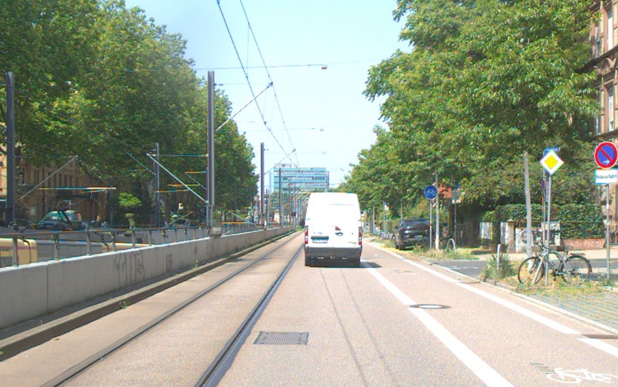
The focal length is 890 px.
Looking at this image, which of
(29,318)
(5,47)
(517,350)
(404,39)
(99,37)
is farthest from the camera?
(99,37)

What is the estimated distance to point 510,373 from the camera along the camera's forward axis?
9154 mm

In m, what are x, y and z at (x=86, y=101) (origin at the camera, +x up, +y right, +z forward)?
(7.37, -18.77, 75.87)

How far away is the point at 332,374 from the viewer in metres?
8.98

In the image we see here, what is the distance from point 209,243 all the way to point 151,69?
48.0 metres

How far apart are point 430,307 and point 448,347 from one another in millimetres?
5322

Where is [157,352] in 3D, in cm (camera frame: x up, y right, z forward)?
(-179, -179, 1055)

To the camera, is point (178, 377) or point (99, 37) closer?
point (178, 377)

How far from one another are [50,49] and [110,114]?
21039mm

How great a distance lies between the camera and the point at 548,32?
2242 centimetres

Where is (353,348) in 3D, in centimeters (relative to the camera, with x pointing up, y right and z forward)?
(-183, 56, 1091)

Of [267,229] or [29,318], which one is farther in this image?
[267,229]

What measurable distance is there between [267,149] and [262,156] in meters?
0.62

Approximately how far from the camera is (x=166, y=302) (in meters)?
17.4

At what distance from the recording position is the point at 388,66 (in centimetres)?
4756

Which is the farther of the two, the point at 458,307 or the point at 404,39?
the point at 404,39

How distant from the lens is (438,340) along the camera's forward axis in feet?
38.2

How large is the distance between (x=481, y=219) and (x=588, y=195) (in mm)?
6419

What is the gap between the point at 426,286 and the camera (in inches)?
849

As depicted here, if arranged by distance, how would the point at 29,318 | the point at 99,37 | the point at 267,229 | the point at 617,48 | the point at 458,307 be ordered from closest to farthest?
the point at 29,318 → the point at 458,307 → the point at 617,48 → the point at 99,37 → the point at 267,229

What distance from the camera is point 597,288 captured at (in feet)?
63.0

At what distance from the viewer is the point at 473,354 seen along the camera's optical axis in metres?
10.5

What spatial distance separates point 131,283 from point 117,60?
58834 millimetres
